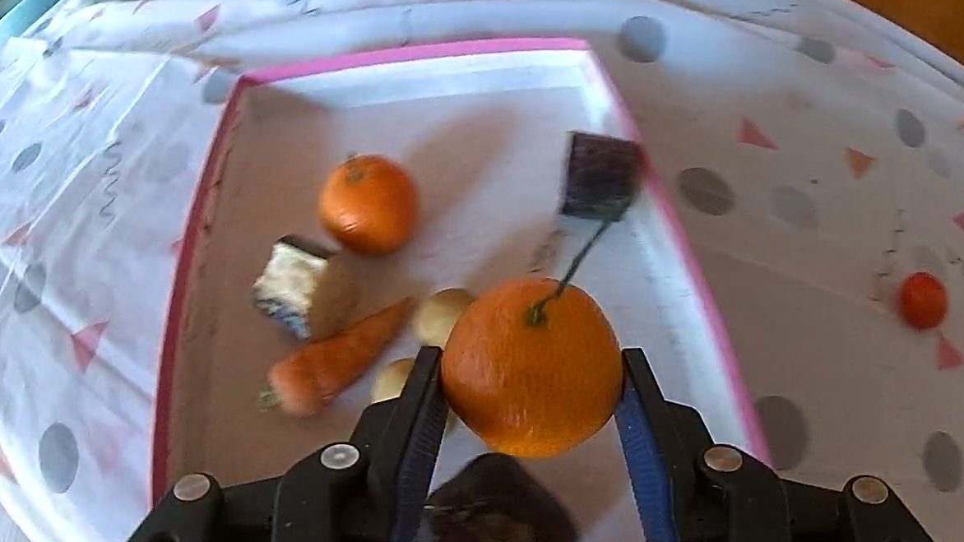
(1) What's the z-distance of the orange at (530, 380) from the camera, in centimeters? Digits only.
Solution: 9.5
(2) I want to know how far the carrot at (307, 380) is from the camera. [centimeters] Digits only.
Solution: 14.6
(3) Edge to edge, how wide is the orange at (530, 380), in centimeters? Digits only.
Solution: 3.8
